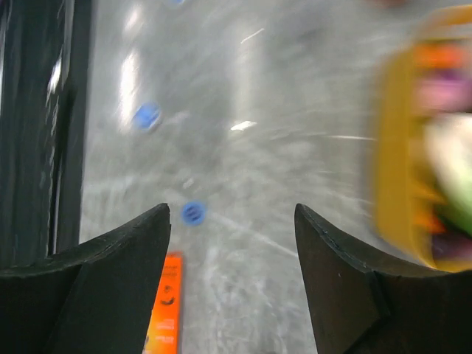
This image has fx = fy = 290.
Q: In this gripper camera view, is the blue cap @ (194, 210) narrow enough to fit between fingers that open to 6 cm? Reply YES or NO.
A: YES
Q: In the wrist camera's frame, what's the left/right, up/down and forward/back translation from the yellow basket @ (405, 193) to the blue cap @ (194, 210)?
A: 25.8 cm to the left, 2.6 cm down and 5.2 cm forward
